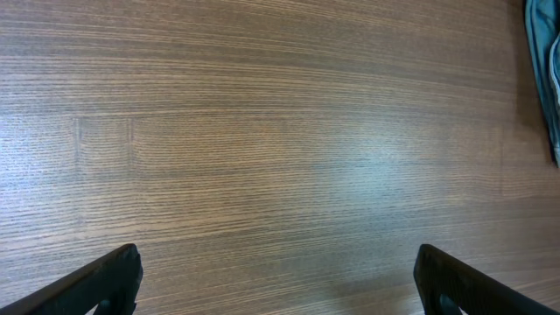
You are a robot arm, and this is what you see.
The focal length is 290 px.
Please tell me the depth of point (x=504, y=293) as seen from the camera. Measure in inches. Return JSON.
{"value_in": 2.4}

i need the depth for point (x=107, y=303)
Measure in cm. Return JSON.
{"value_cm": 8.1}

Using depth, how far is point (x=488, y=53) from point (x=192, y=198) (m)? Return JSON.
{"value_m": 0.412}

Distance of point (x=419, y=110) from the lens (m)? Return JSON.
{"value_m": 0.330}

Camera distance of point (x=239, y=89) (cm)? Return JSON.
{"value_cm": 26.0}

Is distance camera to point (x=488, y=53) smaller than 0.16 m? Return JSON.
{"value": false}

